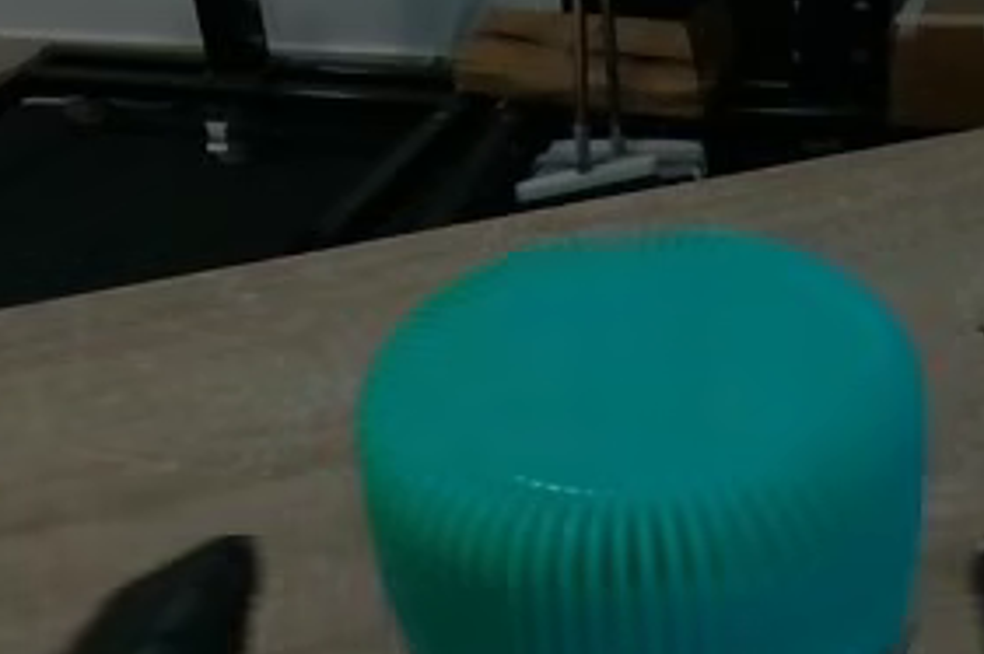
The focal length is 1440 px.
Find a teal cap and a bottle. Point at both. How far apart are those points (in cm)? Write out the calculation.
Teal cap: pixel (642, 452), depth ≈ 7.1 cm
Bottle: pixel (621, 603), depth ≈ 6.8 cm
Difference across the image ≈ 0.7 cm
Depth difference = 7.1 - 6.8 = 0.3 cm
Distance = √(difference across the image² + depth difference²) = √(0.7² + 0.3²) = 0.8 cm
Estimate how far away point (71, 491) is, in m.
0.477
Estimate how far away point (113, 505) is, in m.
0.469
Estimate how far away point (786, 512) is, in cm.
6.8
